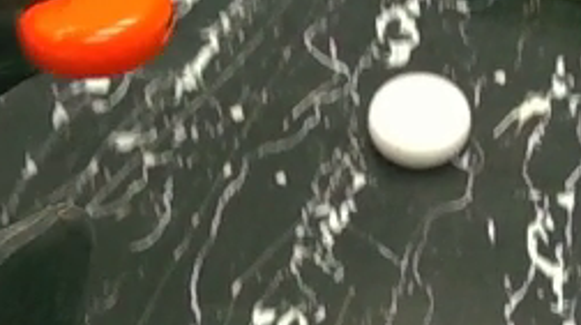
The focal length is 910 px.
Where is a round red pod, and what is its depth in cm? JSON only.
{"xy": [109, 24], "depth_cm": 28.1}
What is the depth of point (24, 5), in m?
0.290
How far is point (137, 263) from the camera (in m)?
0.402
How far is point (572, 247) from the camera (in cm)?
40.4
